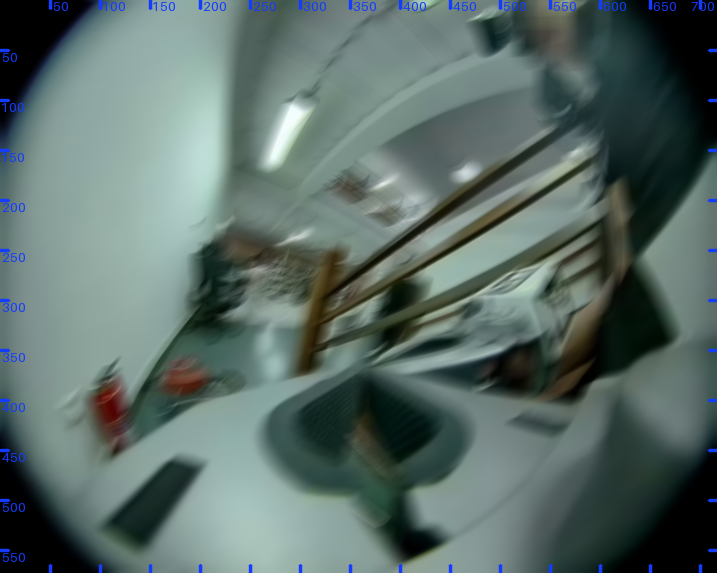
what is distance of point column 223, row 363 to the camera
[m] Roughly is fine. 1.3 meters
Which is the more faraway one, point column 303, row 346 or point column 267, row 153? point column 267, row 153
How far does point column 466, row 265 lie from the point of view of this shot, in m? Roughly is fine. 1.9 meters
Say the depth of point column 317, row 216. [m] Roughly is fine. 4.3 meters
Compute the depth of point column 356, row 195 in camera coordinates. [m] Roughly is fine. 3.6 meters
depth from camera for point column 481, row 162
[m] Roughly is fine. 3.3 meters
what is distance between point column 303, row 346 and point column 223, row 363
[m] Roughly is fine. 0.9 meters
